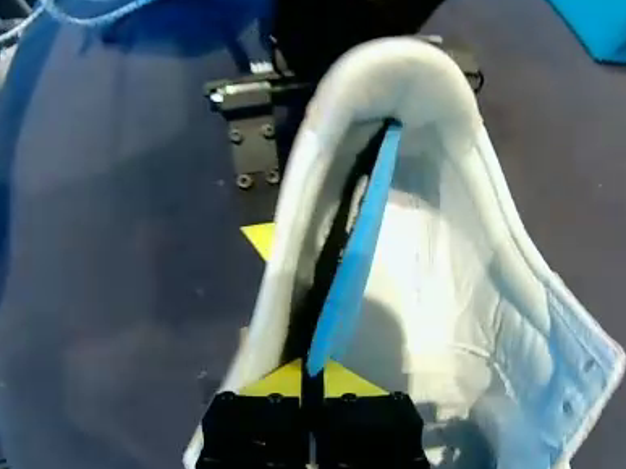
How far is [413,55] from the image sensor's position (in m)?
0.09

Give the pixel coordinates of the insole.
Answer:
(348, 227)

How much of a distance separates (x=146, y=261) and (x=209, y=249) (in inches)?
1.72

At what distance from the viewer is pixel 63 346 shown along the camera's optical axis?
7.20 inches

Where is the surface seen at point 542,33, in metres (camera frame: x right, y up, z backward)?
(0.216, 0.190, -0.224)

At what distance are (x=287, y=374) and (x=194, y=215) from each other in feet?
0.42

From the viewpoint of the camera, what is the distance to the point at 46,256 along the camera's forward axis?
0.20 meters

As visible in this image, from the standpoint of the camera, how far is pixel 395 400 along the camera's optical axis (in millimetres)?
85

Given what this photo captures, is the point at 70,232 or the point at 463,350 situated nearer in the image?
the point at 463,350

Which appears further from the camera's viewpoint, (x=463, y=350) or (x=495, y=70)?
(x=495, y=70)

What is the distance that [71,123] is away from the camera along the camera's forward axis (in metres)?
0.23

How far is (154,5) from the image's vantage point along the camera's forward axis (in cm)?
25.8

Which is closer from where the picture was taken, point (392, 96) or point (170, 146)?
point (392, 96)

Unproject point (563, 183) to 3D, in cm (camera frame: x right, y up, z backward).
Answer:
(17.6, 3.6, -19.0)

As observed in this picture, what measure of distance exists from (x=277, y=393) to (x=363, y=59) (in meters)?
0.10

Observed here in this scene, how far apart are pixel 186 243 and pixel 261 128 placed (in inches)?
3.49

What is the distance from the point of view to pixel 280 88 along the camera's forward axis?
0.473 ft

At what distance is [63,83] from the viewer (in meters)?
0.24
